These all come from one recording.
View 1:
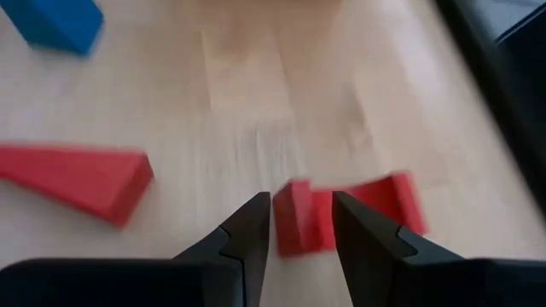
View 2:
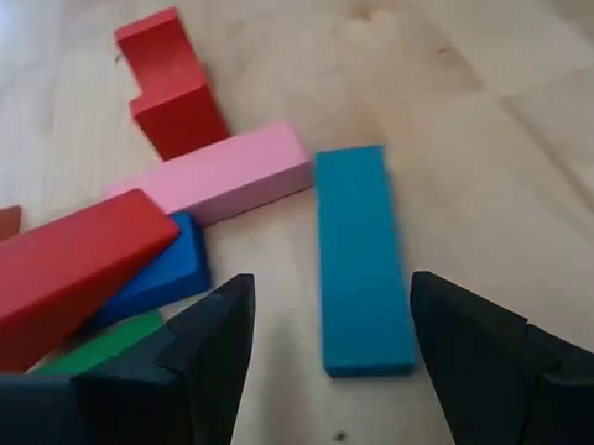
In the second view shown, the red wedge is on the left.
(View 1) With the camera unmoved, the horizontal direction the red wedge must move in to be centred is right.
